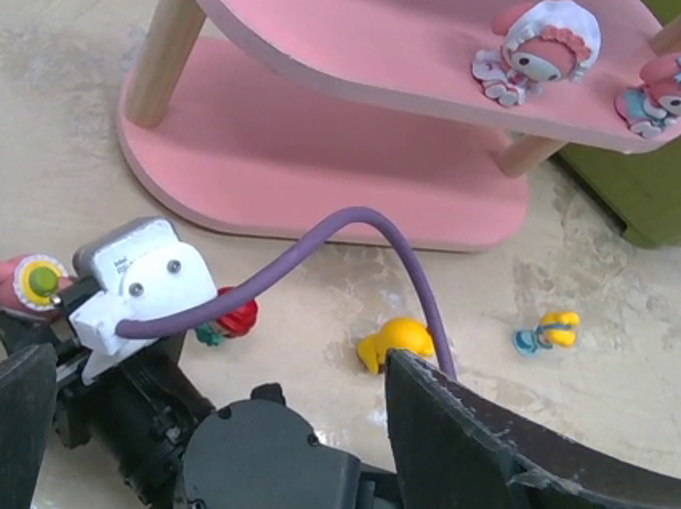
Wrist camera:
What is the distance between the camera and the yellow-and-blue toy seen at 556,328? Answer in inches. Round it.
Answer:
20 inches
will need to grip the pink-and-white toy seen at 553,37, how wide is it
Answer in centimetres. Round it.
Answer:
4 centimetres
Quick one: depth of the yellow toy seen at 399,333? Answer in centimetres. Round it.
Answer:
44 centimetres
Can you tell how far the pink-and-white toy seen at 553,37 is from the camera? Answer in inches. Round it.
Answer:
12 inches
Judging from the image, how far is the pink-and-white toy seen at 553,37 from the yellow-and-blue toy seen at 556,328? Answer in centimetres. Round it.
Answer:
28 centimetres
